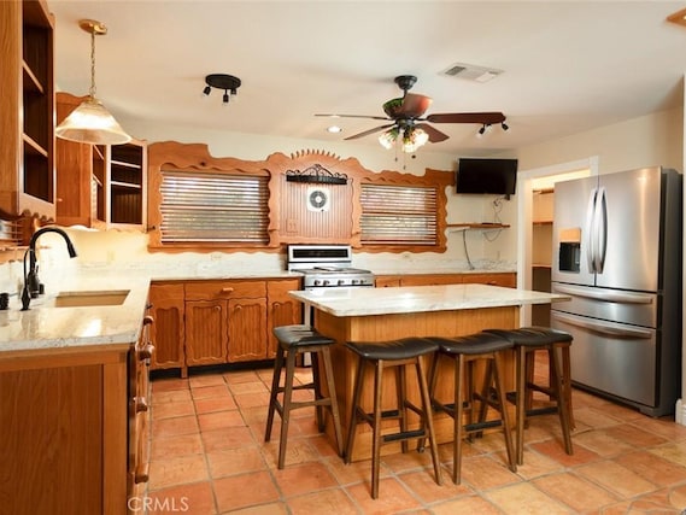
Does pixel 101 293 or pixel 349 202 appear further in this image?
pixel 349 202

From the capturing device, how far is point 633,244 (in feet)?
10.7

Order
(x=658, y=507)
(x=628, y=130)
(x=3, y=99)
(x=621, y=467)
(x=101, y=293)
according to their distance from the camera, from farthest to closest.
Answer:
(x=628, y=130), (x=101, y=293), (x=621, y=467), (x=658, y=507), (x=3, y=99)

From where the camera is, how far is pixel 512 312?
295 centimetres

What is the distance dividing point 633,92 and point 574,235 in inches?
45.4

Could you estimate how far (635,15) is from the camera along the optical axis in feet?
7.40

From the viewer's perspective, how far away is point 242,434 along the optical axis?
2.85 m

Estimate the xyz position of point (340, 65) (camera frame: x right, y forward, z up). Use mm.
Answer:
(-16, 2854, 1238)

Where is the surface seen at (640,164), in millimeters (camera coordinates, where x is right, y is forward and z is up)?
(2656, 3977, 828)

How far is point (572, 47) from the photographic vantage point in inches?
103

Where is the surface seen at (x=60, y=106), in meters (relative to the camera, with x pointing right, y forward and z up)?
(-1.86, 2.89, 0.99)

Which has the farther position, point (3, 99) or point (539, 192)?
point (539, 192)

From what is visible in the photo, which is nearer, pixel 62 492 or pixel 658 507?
pixel 62 492

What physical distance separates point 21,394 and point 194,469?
1.22 m

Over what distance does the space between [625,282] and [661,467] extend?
1342mm

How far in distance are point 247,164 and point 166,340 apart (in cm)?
198

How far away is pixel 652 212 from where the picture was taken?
10.3ft

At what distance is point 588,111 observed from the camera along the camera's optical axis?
3.84m

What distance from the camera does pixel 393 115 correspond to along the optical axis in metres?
2.96

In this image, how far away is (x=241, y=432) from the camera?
2883 mm

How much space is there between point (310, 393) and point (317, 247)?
5.83ft

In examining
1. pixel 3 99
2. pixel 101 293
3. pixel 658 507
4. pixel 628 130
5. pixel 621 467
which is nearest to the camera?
pixel 3 99

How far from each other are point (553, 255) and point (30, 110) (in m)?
3.90
